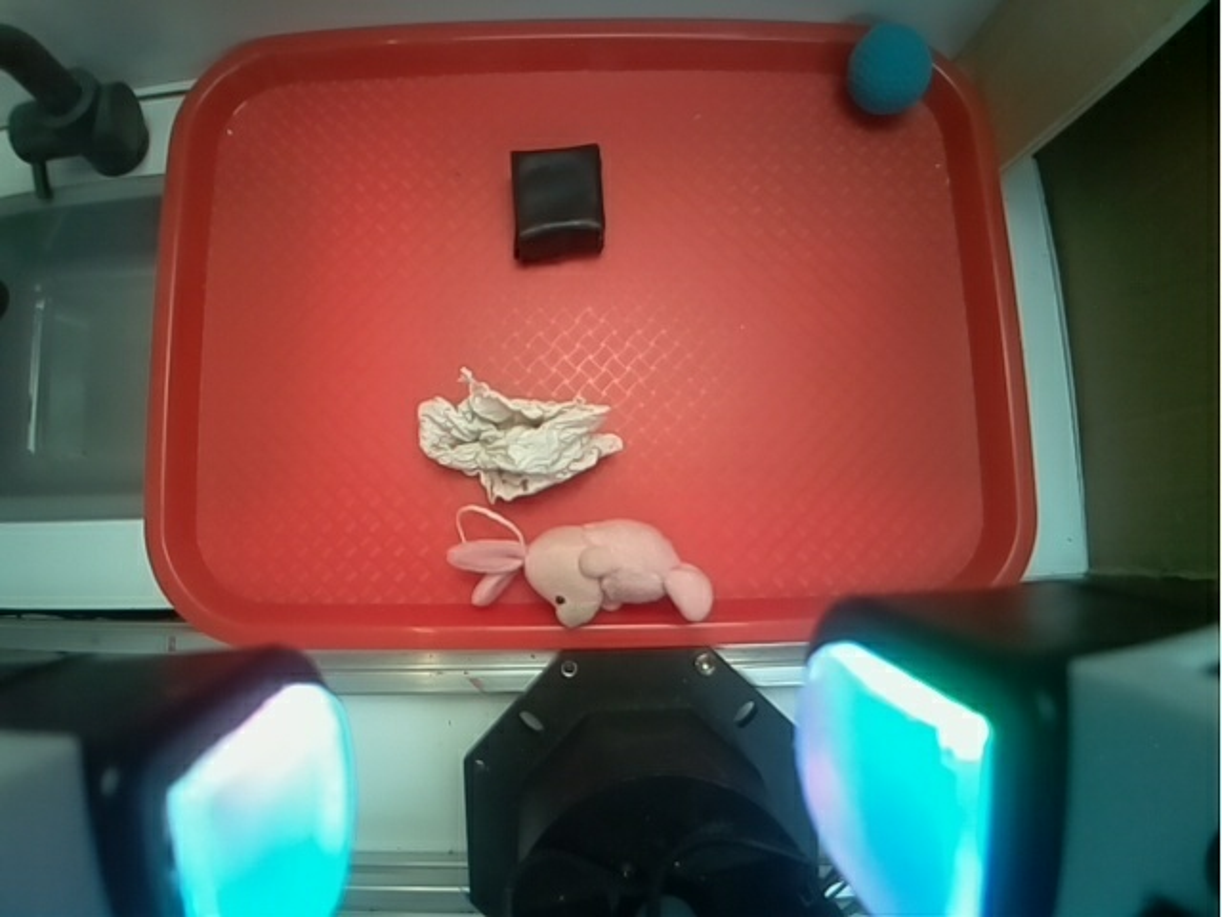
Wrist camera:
The crumpled paper near column 512, row 434 and the black box near column 560, row 201 are 110 mm apart.
The physical width of the black box comes out to 40 mm.
